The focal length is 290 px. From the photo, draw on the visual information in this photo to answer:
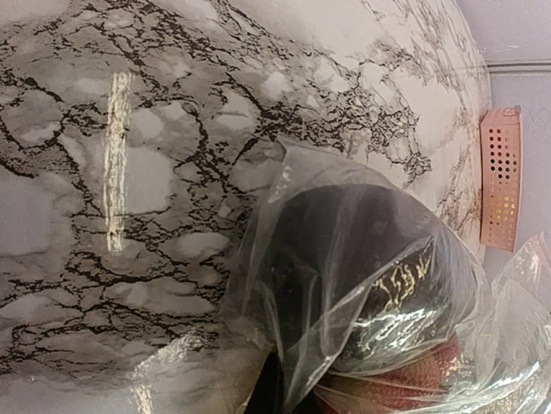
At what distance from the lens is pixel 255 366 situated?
0.12m

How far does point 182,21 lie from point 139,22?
1.6 cm

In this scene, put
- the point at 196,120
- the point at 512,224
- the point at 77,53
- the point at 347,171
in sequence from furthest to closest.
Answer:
1. the point at 512,224
2. the point at 347,171
3. the point at 196,120
4. the point at 77,53

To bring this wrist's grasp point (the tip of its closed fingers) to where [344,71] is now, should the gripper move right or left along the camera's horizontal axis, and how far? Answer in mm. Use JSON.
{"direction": "right", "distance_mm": 35}

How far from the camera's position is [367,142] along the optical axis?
168mm

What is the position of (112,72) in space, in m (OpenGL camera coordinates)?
(-0.052, 0.043, -0.072)

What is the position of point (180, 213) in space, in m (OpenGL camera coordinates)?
(-0.034, 0.000, -0.095)

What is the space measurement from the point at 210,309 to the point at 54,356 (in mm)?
62

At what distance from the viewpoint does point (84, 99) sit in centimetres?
6.8

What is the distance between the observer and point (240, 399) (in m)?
0.12

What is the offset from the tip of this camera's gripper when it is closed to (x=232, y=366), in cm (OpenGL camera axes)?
(-2.2, -1.6, -2.3)

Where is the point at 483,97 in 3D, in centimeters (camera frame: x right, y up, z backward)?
(43.5, 24.6, -48.7)

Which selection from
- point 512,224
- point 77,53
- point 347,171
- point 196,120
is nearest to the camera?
point 77,53

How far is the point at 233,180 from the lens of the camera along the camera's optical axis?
0.354ft

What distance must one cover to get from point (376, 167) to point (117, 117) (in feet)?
0.49

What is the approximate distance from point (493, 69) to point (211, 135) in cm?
87.1

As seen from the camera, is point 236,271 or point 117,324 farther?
point 236,271

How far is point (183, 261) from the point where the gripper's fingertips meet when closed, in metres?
0.05

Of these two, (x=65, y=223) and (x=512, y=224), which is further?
(x=512, y=224)

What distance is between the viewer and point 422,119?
0.23 meters

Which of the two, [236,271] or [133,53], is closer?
[133,53]

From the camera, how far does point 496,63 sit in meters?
0.57

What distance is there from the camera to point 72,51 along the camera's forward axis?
2.44 inches

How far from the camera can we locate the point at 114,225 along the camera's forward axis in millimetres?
79

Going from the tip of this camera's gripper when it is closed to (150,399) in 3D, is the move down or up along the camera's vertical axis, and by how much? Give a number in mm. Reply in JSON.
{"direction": "down", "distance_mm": 20}

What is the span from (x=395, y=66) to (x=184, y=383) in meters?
0.24
